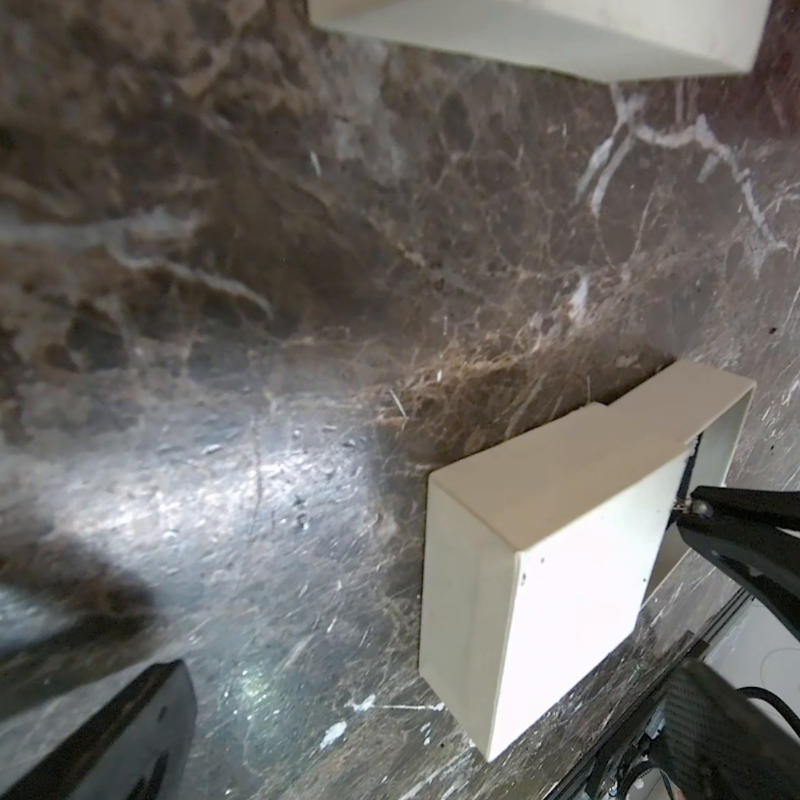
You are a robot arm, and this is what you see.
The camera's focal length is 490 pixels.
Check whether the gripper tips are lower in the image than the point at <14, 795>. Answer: no
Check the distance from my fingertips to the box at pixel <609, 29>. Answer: roughly 0.109m
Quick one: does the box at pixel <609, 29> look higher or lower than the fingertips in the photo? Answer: higher
